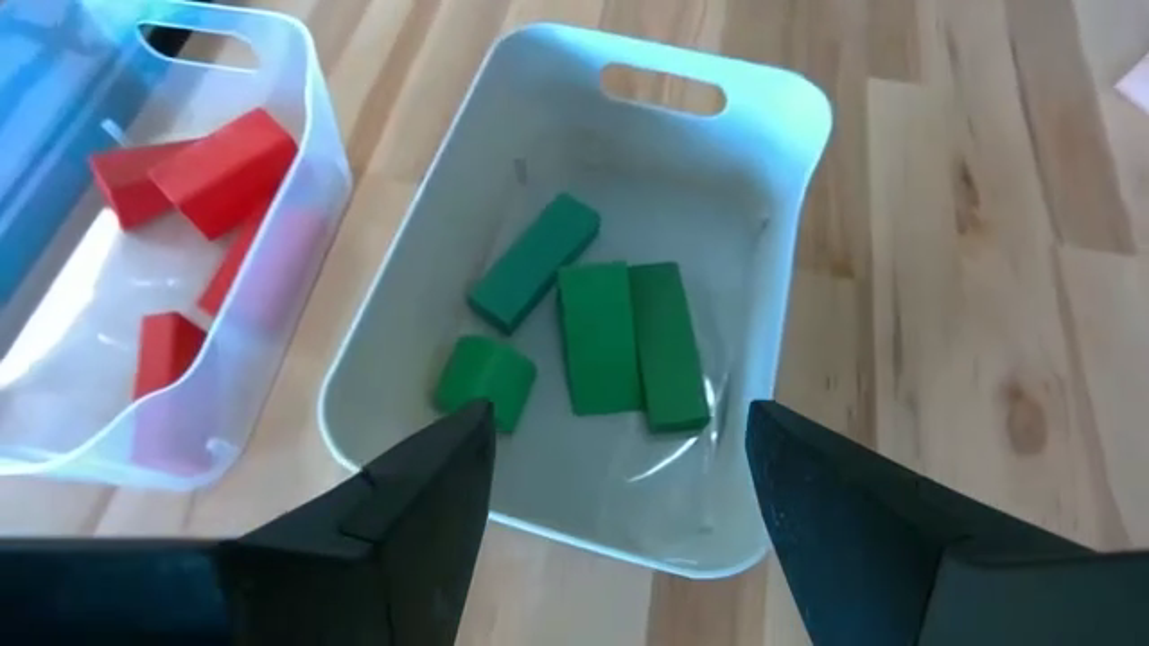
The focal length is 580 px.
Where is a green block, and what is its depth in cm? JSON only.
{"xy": [508, 289], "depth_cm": 26.3}
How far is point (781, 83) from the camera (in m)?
0.233
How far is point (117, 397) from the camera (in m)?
0.253
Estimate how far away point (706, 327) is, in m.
0.272
